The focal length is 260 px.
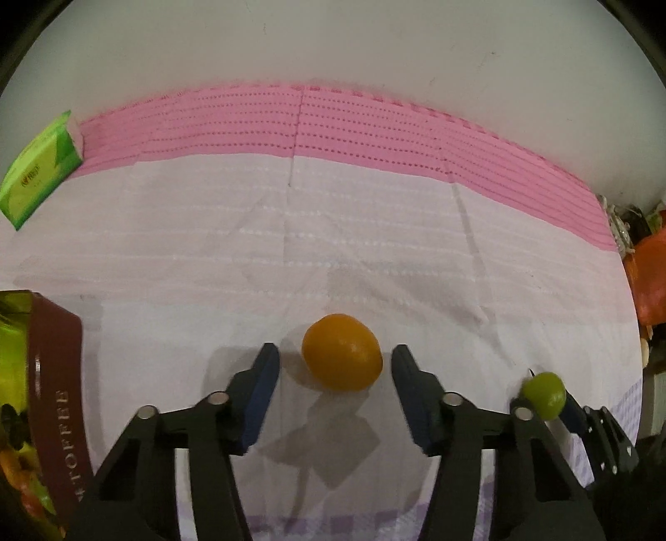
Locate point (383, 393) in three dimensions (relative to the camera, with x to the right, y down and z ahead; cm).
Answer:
(2.6, 6.1, 12.7)

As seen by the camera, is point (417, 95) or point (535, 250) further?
point (417, 95)

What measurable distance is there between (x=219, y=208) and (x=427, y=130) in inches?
8.91

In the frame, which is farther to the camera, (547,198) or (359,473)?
(547,198)

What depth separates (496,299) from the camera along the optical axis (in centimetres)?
16.0

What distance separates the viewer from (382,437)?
117 mm

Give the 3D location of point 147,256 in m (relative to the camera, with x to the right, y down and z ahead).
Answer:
(-0.123, -0.015, 0.135)

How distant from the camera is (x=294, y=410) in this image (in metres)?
0.117

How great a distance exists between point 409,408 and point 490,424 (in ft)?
0.105

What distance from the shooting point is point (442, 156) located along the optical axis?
0.216 meters

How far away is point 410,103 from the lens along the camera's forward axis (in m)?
0.254

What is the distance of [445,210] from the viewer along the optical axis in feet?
0.608

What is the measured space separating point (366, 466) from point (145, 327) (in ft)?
0.479

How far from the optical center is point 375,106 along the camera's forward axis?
0.773 feet

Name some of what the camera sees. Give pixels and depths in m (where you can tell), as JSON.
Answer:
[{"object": "white cloth", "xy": [250, 250], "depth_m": 0.148}, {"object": "green tissue pack", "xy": [42, 167]}, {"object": "pink mat", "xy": [333, 125], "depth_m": 0.208}, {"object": "maroon tin marked TOFFEE", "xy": [56, 400]}, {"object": "orange bag", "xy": [652, 287]}, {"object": "orange fruit", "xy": [341, 353], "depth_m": 0.103}]

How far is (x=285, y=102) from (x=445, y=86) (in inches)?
7.92

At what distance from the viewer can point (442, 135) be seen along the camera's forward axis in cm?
23.5

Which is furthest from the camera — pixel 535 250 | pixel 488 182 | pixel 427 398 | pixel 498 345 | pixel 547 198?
pixel 547 198
